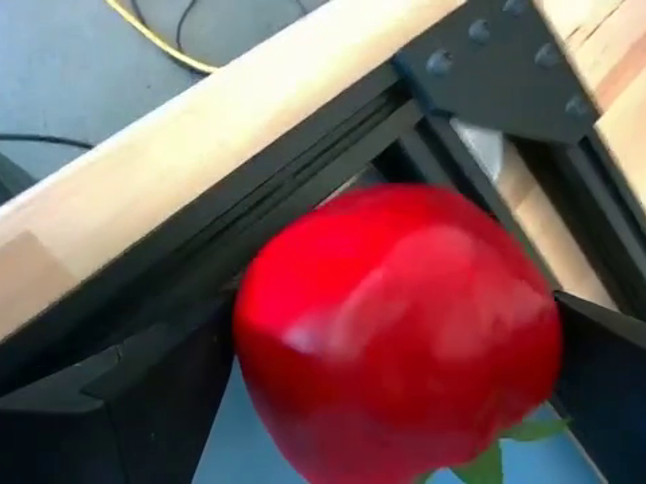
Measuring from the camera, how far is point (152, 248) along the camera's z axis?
0.113m

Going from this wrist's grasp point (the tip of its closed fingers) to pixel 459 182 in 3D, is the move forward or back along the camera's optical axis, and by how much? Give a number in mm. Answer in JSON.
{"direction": "forward", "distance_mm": 41}

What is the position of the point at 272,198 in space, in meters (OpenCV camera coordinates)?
(-0.014, -0.013, 0.129)

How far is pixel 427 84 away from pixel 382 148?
26mm

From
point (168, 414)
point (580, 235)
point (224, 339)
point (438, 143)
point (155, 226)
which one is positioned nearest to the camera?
point (168, 414)

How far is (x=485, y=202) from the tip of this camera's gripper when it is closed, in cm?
6.5

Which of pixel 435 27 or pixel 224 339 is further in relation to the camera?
pixel 435 27

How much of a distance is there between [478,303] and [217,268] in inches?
2.73

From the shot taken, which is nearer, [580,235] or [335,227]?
[335,227]

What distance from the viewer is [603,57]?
0.195 meters

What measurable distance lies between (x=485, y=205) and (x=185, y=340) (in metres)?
0.111

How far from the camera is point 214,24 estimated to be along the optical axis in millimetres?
1001

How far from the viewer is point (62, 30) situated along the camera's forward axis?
91.6 centimetres

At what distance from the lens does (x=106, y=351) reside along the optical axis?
7.6cm

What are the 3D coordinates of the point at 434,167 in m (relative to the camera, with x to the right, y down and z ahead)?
(0.038, -0.025, 0.145)

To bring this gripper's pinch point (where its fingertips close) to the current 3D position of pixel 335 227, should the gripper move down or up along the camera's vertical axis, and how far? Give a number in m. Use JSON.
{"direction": "up", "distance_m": 0.021}

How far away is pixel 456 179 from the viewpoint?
14.9cm

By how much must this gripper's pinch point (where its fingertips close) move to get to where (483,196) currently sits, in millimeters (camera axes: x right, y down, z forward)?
(37, -34, 41)

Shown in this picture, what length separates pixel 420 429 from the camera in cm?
8.0

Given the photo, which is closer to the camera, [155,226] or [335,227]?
[335,227]

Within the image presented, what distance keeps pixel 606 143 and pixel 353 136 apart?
0.380 feet

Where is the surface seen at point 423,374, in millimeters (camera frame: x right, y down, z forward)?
(18, 24, 79)

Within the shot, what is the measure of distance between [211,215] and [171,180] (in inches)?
0.75

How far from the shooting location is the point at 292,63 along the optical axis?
0.469ft

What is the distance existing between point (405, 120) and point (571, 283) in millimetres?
96

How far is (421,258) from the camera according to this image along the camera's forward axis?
81mm

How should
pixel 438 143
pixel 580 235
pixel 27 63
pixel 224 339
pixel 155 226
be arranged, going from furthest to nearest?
pixel 27 63 → pixel 580 235 → pixel 438 143 → pixel 155 226 → pixel 224 339
